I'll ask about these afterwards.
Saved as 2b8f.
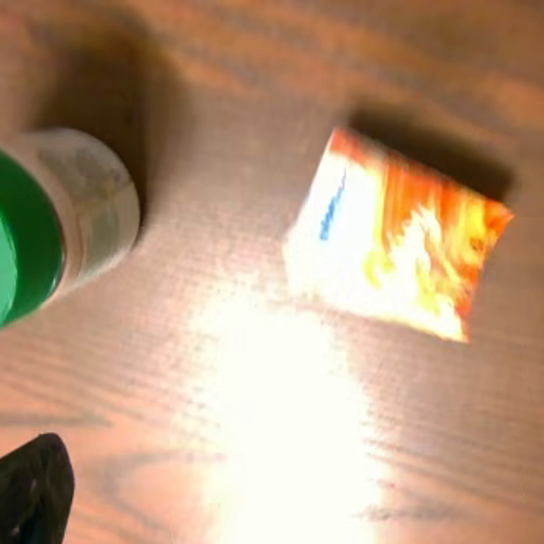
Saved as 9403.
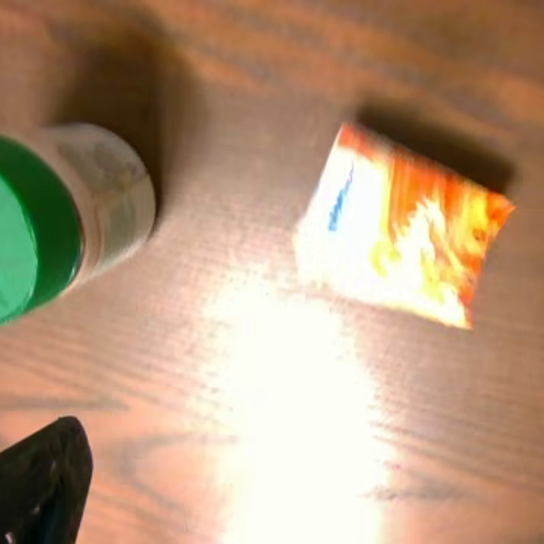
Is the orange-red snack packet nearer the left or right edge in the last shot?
Right

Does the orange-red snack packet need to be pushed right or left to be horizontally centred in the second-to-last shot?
Left

